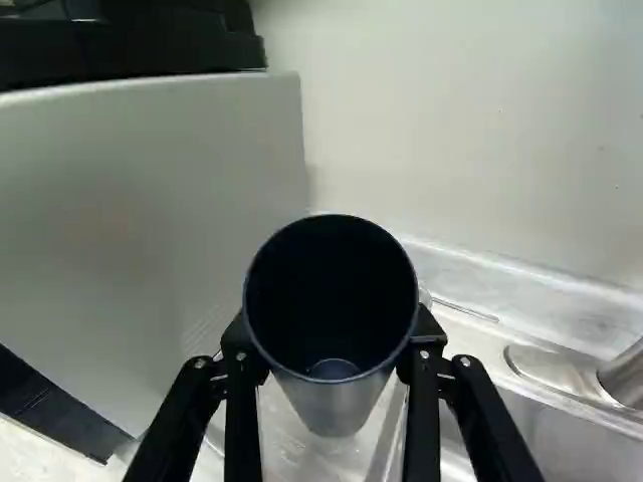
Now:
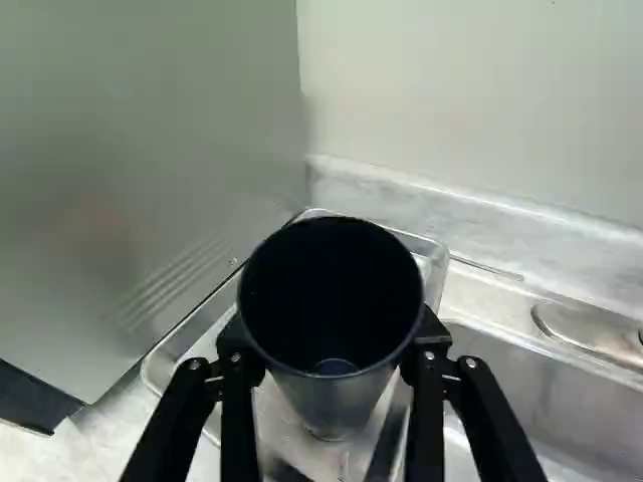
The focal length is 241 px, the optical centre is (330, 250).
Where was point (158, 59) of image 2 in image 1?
[208, 175]
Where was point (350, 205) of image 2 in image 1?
hidden
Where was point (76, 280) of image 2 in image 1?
[139, 336]
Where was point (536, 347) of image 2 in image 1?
[510, 385]
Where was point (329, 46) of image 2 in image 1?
[329, 131]
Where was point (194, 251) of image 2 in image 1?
[220, 304]
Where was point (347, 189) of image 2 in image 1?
hidden
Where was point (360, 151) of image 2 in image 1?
[355, 209]
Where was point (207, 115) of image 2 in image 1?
[238, 204]
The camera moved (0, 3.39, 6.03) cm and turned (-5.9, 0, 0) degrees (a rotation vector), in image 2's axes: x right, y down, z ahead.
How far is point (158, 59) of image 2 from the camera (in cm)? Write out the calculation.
Same point in image 1: (208, 175)
Lens distortion: small
Without the rotation = (208, 175) rotated by (5.9, 0, 0) degrees = (203, 147)
Shift in y = 147 - 59 = 88 px
Pixels from centre = 147 - 250 = -103 px
Depth = (focal length × move down - pixels from centre × move ahead) / shift = (241 × 3.39 - (-103) × 6.03) / 88 = (816.99 - (-621.09)) / 88 = 1438.08 / 88 = 16.3 cm
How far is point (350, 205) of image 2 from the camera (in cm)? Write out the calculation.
Same point in image 1: hidden, so can't triangulate
Depth by eye ≈ 41.6 cm
